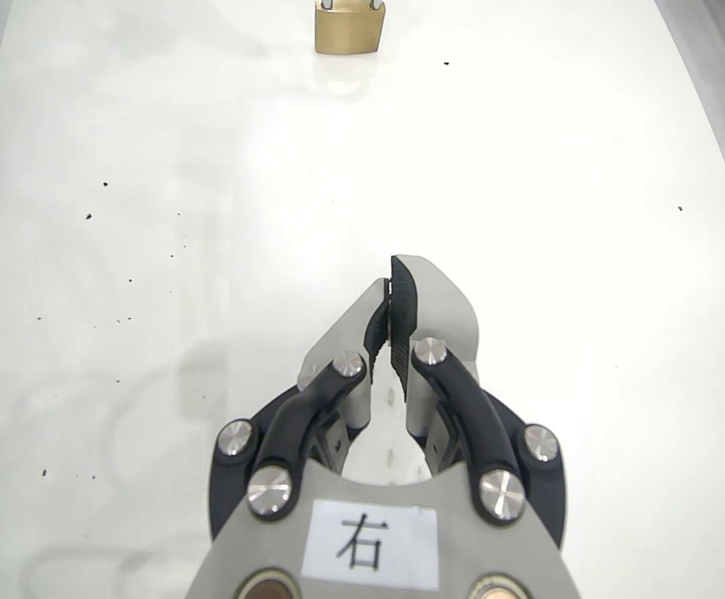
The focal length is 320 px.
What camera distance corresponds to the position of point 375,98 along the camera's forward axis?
206mm

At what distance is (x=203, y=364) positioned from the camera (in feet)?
0.557

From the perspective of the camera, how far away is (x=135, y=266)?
0.173 metres

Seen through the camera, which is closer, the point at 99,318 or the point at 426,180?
the point at 99,318

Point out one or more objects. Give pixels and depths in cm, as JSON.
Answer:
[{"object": "small brass padlock", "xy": [351, 20], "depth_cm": 18.4}]

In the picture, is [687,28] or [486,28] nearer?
[486,28]

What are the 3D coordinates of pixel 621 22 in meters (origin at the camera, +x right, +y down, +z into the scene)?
(0.260, -0.277, 0.257)

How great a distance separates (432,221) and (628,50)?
0.286 metres

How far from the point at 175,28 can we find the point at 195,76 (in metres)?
0.045

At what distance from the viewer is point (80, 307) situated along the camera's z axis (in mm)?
167

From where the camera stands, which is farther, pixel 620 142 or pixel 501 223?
pixel 620 142

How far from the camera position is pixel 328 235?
7.43 inches

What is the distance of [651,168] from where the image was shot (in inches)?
9.27

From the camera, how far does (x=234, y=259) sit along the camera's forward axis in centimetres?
17.9

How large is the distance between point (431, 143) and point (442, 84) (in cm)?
5.3

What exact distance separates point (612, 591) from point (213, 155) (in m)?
0.376

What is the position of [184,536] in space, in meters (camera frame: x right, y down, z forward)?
(-0.089, 0.119, 0.158)

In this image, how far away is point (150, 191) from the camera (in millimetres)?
179
